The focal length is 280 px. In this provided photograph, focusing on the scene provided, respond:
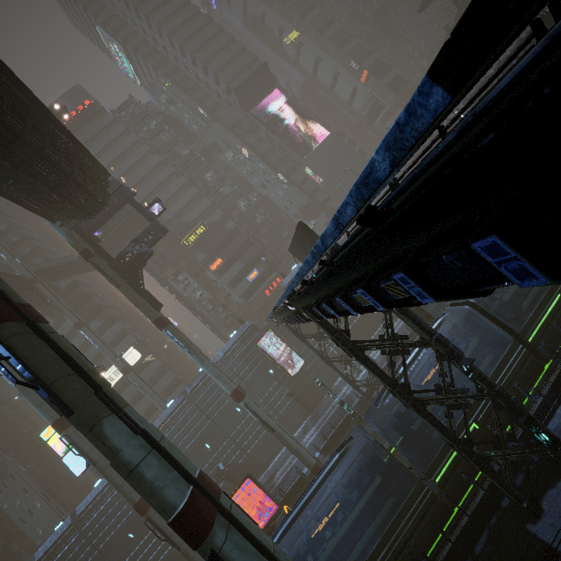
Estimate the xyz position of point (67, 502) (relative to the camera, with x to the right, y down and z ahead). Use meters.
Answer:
(-35.53, 36.99, 46.69)

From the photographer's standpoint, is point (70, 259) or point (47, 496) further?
point (47, 496)

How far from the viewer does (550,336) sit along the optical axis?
47.2 feet

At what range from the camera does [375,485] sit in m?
12.7

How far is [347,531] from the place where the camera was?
14406mm

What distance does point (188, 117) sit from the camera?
55.7 metres

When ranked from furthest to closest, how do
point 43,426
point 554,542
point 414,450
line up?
point 43,426, point 414,450, point 554,542

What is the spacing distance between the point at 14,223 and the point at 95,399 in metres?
58.3

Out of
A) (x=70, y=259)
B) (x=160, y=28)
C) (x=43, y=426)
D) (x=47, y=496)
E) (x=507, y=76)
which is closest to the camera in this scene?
(x=507, y=76)

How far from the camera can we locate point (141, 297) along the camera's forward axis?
2564cm

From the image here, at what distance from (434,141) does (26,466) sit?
229 ft

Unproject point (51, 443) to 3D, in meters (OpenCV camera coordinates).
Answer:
(-18.36, 13.02, 22.47)

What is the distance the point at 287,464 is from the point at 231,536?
2503cm

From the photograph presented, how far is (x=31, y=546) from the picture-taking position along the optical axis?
45.3 metres

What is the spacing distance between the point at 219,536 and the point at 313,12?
93.8 metres

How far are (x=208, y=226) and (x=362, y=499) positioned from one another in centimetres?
4417

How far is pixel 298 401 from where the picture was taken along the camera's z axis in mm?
35531

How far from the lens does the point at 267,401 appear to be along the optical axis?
3575 cm

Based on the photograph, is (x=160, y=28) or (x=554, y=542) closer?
(x=554, y=542)

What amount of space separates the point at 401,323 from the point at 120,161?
5304cm

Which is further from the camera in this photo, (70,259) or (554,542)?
(70,259)

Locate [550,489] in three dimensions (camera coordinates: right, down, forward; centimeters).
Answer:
(1003, 776, 1041)

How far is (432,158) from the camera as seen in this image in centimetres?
181
